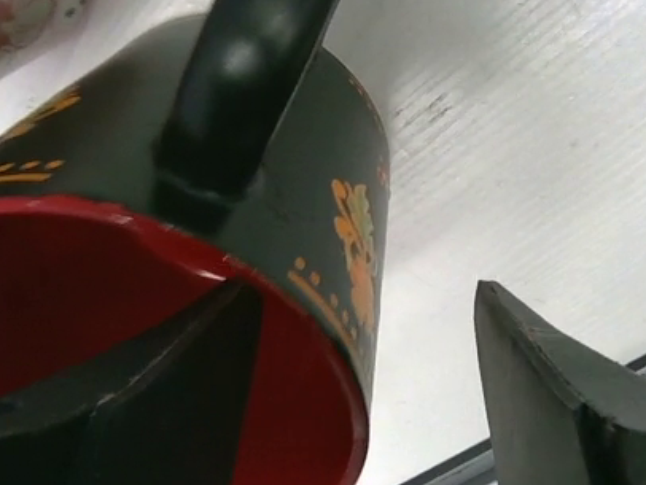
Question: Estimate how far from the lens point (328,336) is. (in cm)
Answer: That's 11.0 centimeters.

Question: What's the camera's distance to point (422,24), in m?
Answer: Maybe 0.183 meters.

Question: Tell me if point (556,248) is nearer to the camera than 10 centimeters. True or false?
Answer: false

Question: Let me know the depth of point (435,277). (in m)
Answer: Its depth is about 0.236 meters.

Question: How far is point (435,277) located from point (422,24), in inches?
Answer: I'd say 3.8 inches.

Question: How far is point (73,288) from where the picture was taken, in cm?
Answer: Its depth is about 19.6 centimeters.

